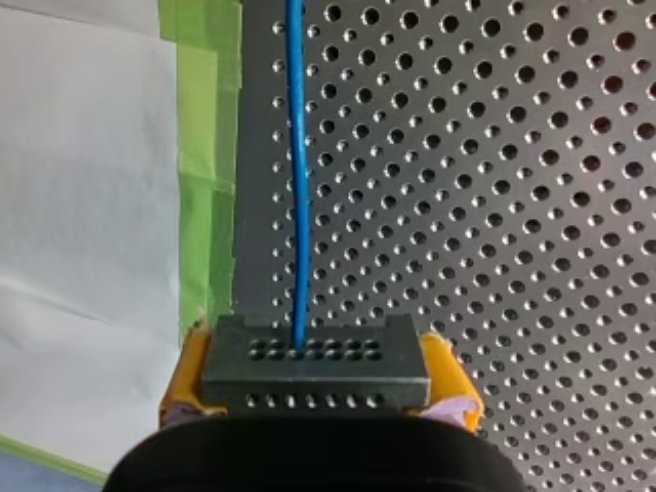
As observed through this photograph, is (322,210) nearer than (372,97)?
No

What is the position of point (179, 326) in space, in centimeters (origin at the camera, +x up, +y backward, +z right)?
(-6.3, -47.1, -11.5)

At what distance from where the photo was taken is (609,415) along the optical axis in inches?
15.34

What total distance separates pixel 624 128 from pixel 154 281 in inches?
12.77

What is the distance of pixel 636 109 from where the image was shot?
0.307m

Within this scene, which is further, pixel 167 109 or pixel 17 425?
pixel 17 425

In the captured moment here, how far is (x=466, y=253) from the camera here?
367 millimetres

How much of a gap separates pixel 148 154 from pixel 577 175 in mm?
262

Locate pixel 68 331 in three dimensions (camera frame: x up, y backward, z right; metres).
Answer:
(-0.074, -0.531, -0.227)

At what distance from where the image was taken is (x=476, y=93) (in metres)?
0.323

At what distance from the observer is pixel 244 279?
428mm

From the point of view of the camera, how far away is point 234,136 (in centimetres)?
37.8

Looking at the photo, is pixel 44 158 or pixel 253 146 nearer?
pixel 253 146

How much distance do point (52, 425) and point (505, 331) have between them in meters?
0.457

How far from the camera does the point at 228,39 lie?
0.350 meters

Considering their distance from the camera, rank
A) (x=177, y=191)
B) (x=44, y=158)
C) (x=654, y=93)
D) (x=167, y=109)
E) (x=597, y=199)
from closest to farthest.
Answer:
(x=654, y=93) → (x=597, y=199) → (x=167, y=109) → (x=177, y=191) → (x=44, y=158)

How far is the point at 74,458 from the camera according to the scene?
615 mm

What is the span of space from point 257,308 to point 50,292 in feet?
0.667

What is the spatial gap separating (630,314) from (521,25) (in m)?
0.173

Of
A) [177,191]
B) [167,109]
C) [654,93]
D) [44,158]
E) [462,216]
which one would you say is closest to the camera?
[654,93]

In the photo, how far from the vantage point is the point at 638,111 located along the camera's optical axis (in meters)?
0.305

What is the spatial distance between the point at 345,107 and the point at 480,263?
0.121 meters

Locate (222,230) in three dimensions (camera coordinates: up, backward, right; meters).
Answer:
(0.010, -0.414, -0.071)
